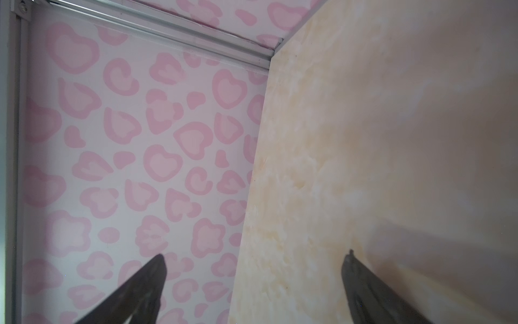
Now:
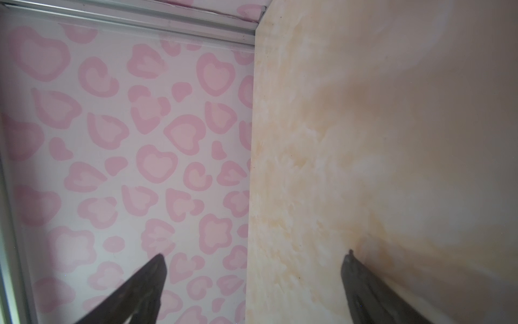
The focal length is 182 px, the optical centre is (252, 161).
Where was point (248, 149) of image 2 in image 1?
[249, 161]
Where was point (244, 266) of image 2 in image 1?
[231, 275]
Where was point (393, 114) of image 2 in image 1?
[377, 161]
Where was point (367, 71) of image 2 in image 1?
[362, 123]
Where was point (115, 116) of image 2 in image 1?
[131, 114]
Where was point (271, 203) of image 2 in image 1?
[268, 217]
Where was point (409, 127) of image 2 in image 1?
[387, 173]
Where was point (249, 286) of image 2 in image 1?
[235, 294]
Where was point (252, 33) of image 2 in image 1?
[268, 59]
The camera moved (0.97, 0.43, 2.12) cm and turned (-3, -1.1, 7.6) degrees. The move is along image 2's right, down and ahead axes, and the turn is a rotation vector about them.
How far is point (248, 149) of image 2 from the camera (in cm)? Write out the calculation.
Same point in image 1: (249, 161)
Lens distortion: small
With the camera's turn undone = (249, 161) rotated by (3, 1.1, -7.6) degrees = (252, 152)
Disparity in x = 252 - 248 = 4 px, too small to triangulate
Depth by eye: about 39.2 cm
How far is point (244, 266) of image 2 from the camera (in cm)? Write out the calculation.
Same point in image 1: (231, 275)
Lens distortion: small, but non-square pixels can throw off triangulation
Depth by eye: about 43.3 cm
